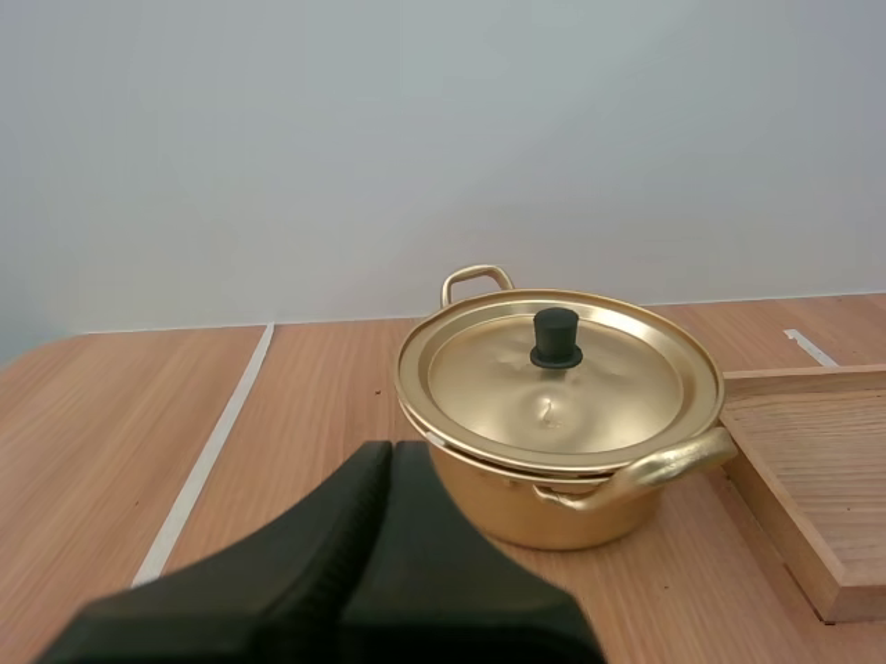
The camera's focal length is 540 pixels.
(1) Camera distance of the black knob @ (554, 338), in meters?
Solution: 0.273 m
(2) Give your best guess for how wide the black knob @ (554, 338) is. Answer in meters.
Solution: 0.020 m
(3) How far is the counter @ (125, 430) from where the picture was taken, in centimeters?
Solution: 37.1 cm
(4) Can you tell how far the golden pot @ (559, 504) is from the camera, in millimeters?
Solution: 229 mm
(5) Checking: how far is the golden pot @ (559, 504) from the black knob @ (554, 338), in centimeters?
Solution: 8.3 cm
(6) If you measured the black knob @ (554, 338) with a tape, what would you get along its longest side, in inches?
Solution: 1.3 in
